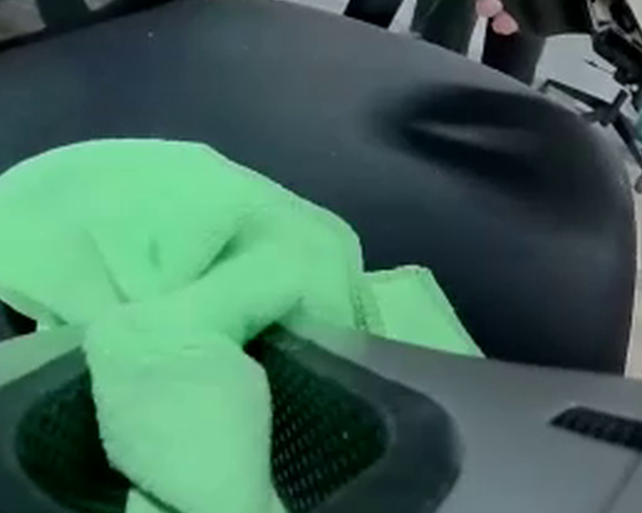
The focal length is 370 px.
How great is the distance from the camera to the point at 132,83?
0.20 m

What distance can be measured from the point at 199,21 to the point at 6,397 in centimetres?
32.9

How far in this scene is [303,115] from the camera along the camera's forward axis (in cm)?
20.8

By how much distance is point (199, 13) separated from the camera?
29.0 centimetres

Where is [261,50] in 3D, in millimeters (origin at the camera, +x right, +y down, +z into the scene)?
(-39, -154, 254)

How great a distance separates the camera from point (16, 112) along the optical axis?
0.15 metres

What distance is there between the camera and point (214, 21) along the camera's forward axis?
0.28 m

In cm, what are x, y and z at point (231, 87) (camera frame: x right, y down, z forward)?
(-5.2, -10.4, 21.3)

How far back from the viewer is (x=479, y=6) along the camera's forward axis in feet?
0.57

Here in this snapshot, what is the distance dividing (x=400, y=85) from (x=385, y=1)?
5.37 inches

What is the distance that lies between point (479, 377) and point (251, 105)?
0.18 meters

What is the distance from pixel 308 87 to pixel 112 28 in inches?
7.39

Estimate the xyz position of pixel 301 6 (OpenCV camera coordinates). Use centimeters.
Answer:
(-0.7, -24.5, 32.2)

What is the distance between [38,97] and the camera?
0.16 metres

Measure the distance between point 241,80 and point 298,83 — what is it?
0.04 metres

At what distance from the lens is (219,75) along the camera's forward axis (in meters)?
0.22

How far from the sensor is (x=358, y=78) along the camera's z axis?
24.8cm
